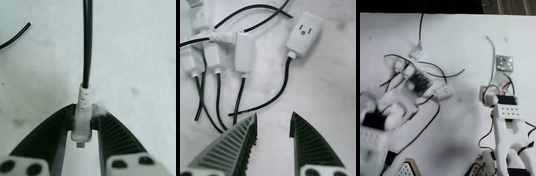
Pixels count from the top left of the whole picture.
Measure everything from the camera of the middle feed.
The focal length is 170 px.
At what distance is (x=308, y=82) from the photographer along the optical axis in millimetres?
214

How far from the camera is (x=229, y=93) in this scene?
0.795 feet

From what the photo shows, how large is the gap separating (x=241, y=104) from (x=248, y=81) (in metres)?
0.034

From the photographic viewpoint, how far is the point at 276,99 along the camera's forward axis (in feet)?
0.735

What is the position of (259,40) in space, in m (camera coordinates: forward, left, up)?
(0.237, 0.012, 0.069)

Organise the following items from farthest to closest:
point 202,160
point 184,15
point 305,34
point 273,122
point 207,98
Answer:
1. point 184,15
2. point 207,98
3. point 273,122
4. point 305,34
5. point 202,160

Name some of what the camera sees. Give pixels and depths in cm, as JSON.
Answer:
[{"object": "white outlet socket", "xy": [305, 33], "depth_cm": 20.1}, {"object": "black lead", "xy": [283, 88], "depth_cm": 21.9}]

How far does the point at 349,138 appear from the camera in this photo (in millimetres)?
198

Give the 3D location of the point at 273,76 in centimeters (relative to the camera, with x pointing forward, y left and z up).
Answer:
(22.7, -0.7, 1.5)

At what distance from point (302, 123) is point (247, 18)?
190mm

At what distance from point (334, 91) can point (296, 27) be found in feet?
0.305

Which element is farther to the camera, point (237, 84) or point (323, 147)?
point (237, 84)

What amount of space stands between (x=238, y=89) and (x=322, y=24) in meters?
0.138

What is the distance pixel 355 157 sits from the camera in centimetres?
19.5

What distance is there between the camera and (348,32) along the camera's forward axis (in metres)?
0.207

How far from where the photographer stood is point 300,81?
0.713ft

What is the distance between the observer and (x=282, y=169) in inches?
8.50

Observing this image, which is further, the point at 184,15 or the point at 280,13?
the point at 184,15
